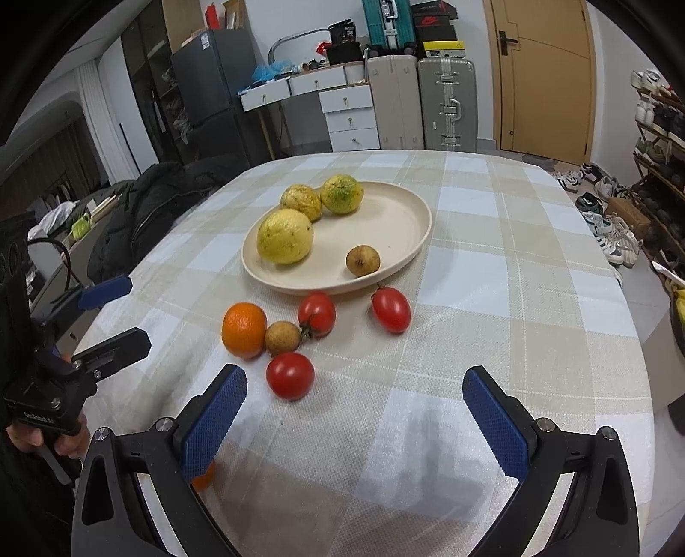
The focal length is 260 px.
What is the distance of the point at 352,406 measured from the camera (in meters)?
0.158

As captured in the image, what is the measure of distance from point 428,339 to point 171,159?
3.112 m

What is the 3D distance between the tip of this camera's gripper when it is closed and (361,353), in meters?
0.055

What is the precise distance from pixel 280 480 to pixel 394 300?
0.143m

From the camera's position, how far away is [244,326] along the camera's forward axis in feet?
0.573

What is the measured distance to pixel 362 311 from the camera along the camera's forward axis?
210 mm

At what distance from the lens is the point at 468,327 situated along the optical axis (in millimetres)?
183

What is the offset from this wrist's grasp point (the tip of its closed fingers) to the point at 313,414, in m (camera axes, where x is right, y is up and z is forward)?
(-0.028, -0.040, 0.027)

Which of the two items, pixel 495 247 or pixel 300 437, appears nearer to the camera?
pixel 300 437

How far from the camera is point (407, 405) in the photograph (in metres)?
0.152

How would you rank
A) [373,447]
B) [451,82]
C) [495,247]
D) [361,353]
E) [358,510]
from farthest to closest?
[451,82], [495,247], [361,353], [373,447], [358,510]

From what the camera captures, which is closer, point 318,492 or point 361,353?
point 318,492

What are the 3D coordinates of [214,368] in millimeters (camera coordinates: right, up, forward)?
(-117, -60, 191)

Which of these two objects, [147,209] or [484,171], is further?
[147,209]

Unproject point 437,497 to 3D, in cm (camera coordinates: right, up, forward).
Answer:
(4.6, -11.1, 10.8)

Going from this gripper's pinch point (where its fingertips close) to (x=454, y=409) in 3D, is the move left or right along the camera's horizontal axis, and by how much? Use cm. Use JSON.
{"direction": "right", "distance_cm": 6.1}

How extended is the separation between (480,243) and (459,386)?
159 mm

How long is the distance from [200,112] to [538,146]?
294.3 cm

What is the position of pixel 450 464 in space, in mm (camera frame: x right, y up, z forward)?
(55, -96, 121)

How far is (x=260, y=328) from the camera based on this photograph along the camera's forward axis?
18.1cm

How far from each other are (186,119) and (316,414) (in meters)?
2.759

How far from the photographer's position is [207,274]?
0.938 ft

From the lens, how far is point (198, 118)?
1.596 meters

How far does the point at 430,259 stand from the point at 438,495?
0.196 meters

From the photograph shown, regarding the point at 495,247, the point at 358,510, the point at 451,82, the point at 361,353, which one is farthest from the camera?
the point at 451,82

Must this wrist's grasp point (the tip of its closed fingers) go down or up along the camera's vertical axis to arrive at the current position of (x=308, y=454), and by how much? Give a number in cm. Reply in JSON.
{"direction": "down", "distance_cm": 6.1}

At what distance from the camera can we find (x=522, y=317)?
178mm
